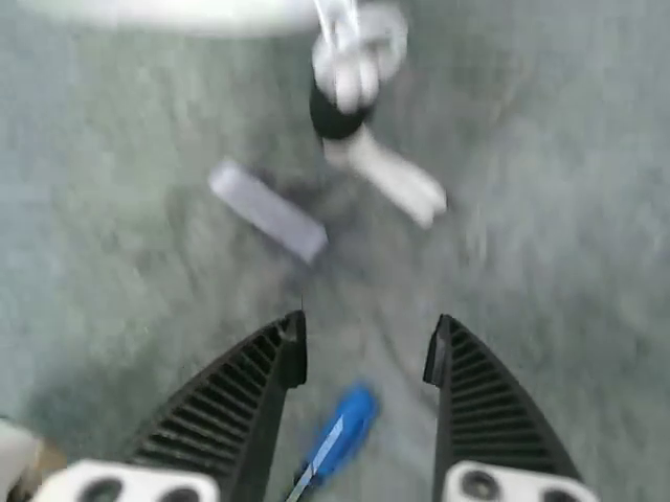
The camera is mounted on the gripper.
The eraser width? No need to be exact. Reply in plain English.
It measures about 19 millimeters.

